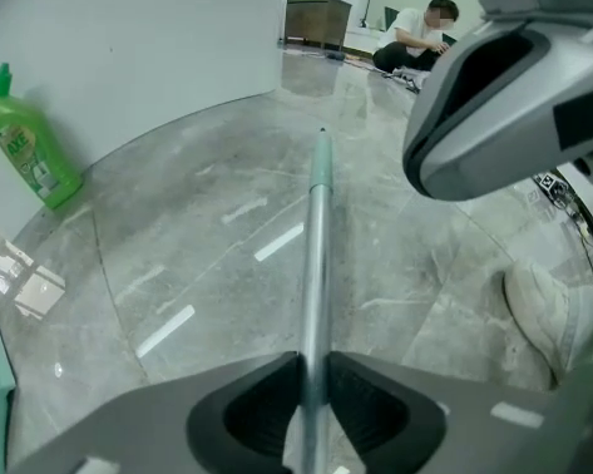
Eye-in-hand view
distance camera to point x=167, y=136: 11.8 inches
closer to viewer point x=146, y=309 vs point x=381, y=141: Point x=146, y=309
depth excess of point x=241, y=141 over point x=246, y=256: 4.6 inches
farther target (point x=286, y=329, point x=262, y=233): Point x=262, y=233
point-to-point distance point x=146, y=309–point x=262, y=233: 4.9 inches
